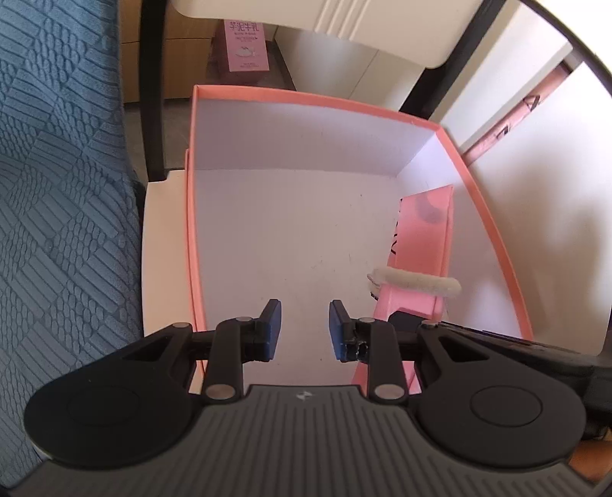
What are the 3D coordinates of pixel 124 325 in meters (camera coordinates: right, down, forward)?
(-0.163, 0.072, 0.222)

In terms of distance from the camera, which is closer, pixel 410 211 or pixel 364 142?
pixel 410 211

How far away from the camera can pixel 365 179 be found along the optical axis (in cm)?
38.6

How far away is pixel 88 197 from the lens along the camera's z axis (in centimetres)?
24.0

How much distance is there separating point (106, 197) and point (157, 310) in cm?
12.4

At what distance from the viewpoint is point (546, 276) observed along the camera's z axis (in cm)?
28.3

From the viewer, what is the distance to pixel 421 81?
12.16 inches

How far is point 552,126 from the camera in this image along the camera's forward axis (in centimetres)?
23.5

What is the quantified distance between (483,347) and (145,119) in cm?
29.9

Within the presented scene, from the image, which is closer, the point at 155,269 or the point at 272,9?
the point at 272,9

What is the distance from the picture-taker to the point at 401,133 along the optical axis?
32.8 cm

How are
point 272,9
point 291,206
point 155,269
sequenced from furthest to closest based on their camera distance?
point 291,206
point 155,269
point 272,9

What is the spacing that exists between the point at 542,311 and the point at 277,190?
0.366 m

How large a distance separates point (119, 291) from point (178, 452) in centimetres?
23.9

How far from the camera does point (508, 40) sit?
23.6 cm

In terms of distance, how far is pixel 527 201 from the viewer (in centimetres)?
29.0

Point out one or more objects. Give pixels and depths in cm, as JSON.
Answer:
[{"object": "blue textured cloth", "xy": [57, 210], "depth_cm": 22.3}, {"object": "pink printed carton", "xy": [247, 46], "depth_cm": 86.8}, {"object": "white wall", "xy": [543, 191], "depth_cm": 26.8}, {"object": "large pink box", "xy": [486, 214], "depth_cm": 28.5}]

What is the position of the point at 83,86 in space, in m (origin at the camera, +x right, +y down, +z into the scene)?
(-0.200, -0.141, 0.180)
